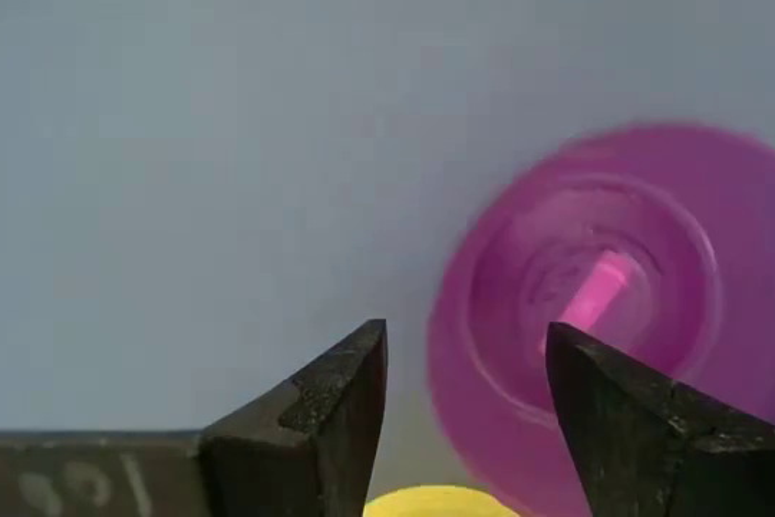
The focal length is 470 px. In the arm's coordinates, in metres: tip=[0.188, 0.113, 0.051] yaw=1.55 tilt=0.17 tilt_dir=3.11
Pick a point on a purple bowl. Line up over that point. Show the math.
Purple bowl: pixel (636, 310)
Spot straight below the gripper: (455, 291)
Gap right in the picture ≈ 0.058 m
Gap up in the picture ≈ -0.006 m
Picture right, in the arm's axes = (cos(yaw), sin(yaw)) = (cos(1.55), sin(1.55)) = (0.021, 1.000)
Picture up, in the arm's axes = (-sin(yaw), cos(yaw)) = (-1.000, 0.021)
Move = gap right × picture right + gap up × picture up = 0.058 × (0.021, 1.000) + (-0.006) × (-1.000, 0.021) = (0.007, 0.058) m
Goal = tip + move = (0.188, 0.113) + (0.007, 0.058) = (0.195, 0.171) m
Length of the move = √(0.007² + 0.058²) = 0.058 m
Lined up already (within 0.02 m)? 0.058 ≥ 0.02, so no
